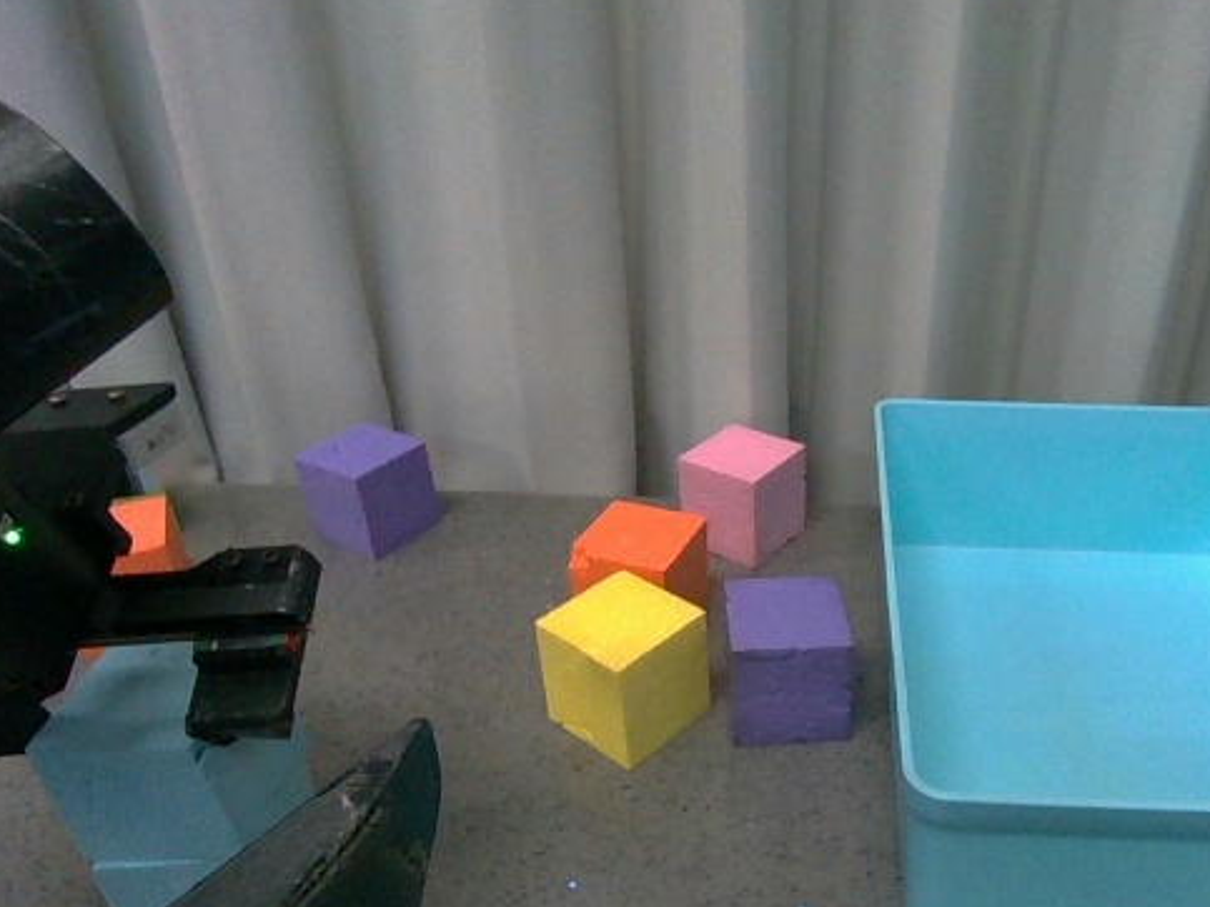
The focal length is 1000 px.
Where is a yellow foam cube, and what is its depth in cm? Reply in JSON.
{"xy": [627, 642], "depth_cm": 45.9}
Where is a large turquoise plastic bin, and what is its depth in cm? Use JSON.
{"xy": [1128, 587], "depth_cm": 60.6}
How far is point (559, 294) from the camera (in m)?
0.638
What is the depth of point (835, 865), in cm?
42.6
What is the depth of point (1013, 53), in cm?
59.8
